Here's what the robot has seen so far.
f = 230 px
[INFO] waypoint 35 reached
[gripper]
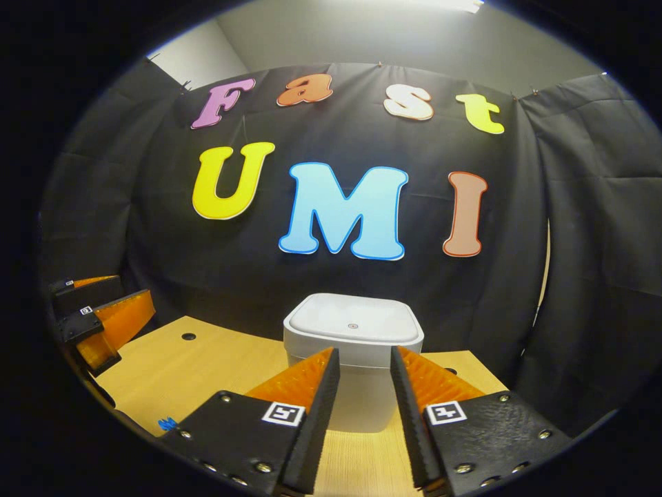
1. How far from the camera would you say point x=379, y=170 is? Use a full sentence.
The camera sees point x=379, y=170 at a depth of 58.3 centimetres.
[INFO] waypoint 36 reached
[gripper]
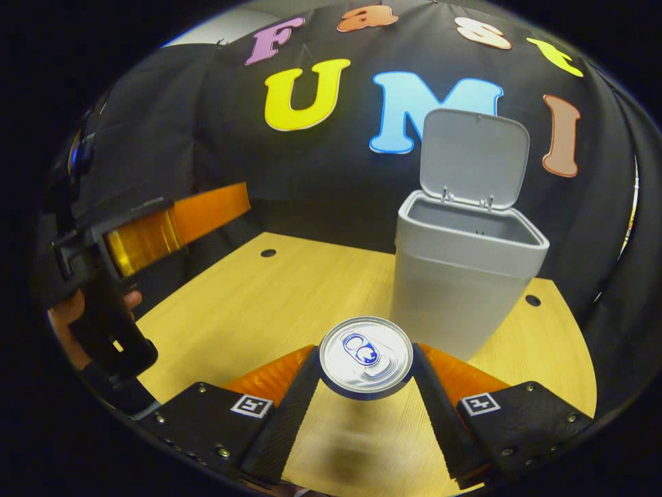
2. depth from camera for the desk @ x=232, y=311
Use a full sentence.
Along the camera's viewing axis, the desk @ x=232, y=311 is 48.0 centimetres out.
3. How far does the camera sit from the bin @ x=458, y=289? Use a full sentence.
By my estimate, the bin @ x=458, y=289 is 24.7 centimetres from the camera.
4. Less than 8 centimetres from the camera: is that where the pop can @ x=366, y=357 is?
Nope
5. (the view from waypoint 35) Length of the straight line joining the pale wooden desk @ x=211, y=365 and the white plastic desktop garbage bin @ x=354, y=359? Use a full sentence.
As the crow flies, the pale wooden desk @ x=211, y=365 to the white plastic desktop garbage bin @ x=354, y=359 is 47.2 centimetres.
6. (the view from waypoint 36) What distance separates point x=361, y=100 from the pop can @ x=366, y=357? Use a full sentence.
Point x=361, y=100 and the pop can @ x=366, y=357 sit about 65.7 centimetres from each other.
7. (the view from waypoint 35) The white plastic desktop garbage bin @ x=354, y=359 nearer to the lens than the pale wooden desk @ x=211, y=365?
Yep
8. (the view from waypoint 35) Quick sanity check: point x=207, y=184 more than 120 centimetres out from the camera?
Nope
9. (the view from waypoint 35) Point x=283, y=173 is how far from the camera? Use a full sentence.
The range from the camera to point x=283, y=173 is 63.1 centimetres.
